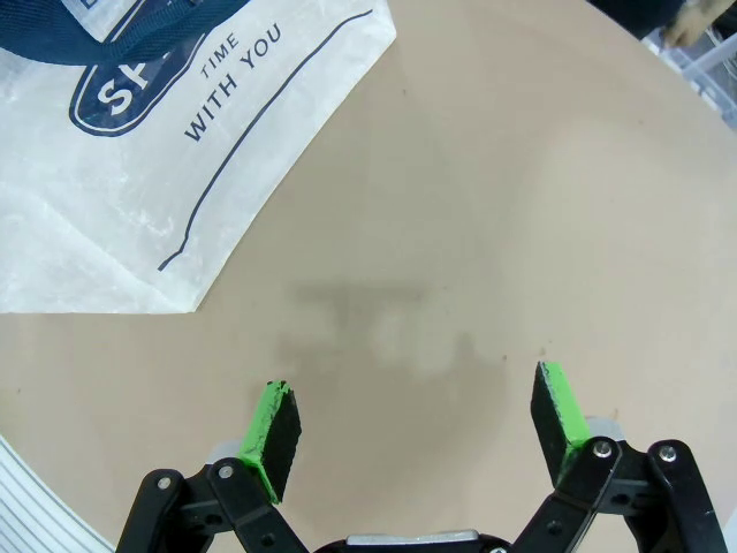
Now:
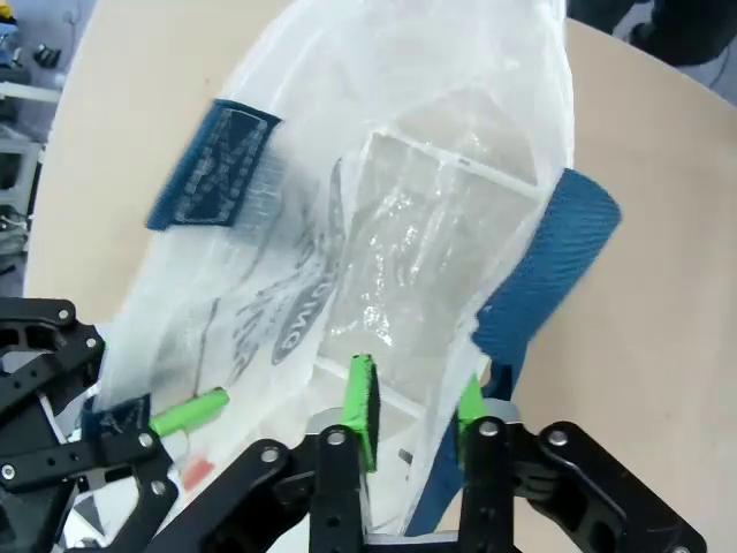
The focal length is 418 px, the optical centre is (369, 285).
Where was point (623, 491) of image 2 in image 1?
on the gripper
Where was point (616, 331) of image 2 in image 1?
[462, 197]
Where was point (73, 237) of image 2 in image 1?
out of view
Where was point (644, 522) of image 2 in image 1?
on the gripper
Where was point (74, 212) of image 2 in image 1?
out of view
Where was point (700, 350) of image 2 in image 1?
[589, 257]
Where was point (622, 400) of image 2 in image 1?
[470, 305]
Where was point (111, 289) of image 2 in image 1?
out of view
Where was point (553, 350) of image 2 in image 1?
[364, 205]
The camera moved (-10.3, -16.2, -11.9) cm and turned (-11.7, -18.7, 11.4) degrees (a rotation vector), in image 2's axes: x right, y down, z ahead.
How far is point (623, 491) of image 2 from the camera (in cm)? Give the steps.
In image 1: it moves with the camera, so can't triangulate
Depth by eye ≈ 7.3 cm
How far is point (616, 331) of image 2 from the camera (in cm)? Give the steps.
In image 1: (462, 197)
Lens distortion: too large to triangulate
Depth by eye ≈ 32.6 cm
